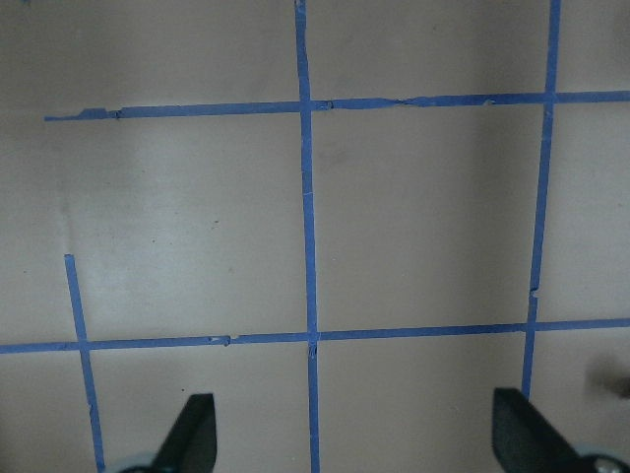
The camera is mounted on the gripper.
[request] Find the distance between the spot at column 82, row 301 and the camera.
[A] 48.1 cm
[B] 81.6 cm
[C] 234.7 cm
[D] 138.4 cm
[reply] A
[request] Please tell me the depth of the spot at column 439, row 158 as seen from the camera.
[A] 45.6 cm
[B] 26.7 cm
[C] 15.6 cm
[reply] A
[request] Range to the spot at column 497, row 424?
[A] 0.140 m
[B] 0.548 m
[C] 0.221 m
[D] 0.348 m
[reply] A
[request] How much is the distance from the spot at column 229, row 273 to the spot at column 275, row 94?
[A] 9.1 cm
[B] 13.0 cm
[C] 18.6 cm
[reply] C
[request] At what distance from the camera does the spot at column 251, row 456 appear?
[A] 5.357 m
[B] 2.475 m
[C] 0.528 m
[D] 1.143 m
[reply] C
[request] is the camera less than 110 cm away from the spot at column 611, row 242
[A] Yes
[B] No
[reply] A
